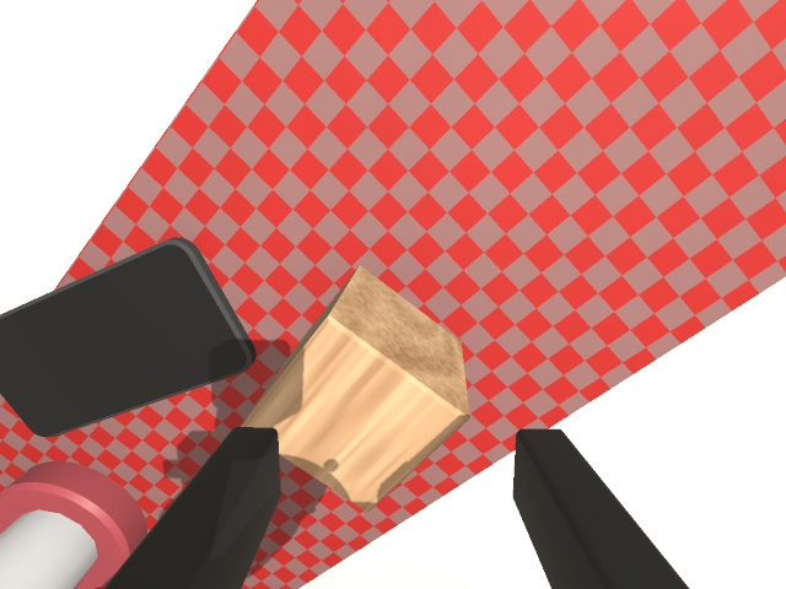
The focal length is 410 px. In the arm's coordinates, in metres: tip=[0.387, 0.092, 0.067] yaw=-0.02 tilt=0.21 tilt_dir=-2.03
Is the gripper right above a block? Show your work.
Block: at (366, 393)
Spot straight below the gripper: (405, 392)
Gap right in the image: about -0.014 m
Gap up in the image: about -0.001 m
Image right, in the arm's axes = (cos(yaw), sin(yaw)) = (cos(-0.02), sin(-0.02)) = (1.000, -0.020)
Image up, in the arm's axes = (-sin(yaw), cos(yaw)) = (0.020, 1.000)
Move = gap right * image right + gap up * image up = -0.014 * (1.000, -0.020) + (-0.001) * (0.020, 1.000) = (-0.014, -0.001) m
New position = tip + move = (0.387, 0.092) + (-0.014, -0.001) = (0.373, 0.091) m
Distance to move = sqrt((-0.014)^2 + (-0.001)^2) = 0.014 m
Lined up (within 0.02 m)? 0.014 < 0.02, so yes
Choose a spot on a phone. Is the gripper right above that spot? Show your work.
Phone: at (120, 340)
Spot straight below the gripper: (405, 392)
Gap right in the image: about -0.150 m
Gap up in the image: about -0.015 m, after correcting for the viewing angle (in raw pixels, the point is above the landing spot)
Image right, in the arm's axes = (cos(yaw), sin(yaw)) = (cos(-0.02), sin(-0.02)) = (1.000, -0.020)
Image up, in the arm's axes = (-sin(yaw), cos(yaw)) = (0.020, 1.000)
Move = gap right * image right + gap up * image up = -0.150 * (1.000, -0.020) + (-0.015) * (0.020, 1.000) = (-0.150, -0.012) m
New position = tip + move = (0.387, 0.092) + (-0.150, -0.012) = (0.237, 0.080) m
Distance to move = sqrt((-0.150)^2 + (-0.012)^2) = 0.150 m
Lined up (within 0.02 m)? 0.150 >= 0.02, so no
